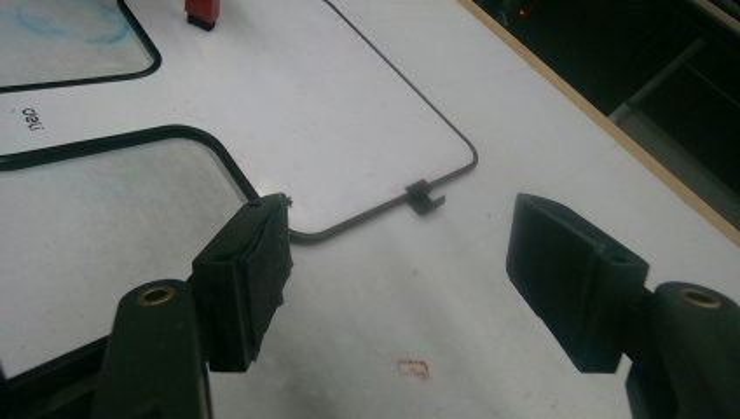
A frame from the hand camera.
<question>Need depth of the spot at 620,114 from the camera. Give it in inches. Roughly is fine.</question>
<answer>56 inches</answer>
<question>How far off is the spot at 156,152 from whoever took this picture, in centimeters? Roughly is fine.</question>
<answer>17 centimeters</answer>
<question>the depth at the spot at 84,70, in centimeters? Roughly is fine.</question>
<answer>18 centimeters</answer>
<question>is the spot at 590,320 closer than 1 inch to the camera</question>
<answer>no</answer>
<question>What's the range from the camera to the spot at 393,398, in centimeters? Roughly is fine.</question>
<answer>15 centimeters</answer>
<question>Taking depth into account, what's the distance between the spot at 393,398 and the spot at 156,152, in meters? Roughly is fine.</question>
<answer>0.15 meters</answer>
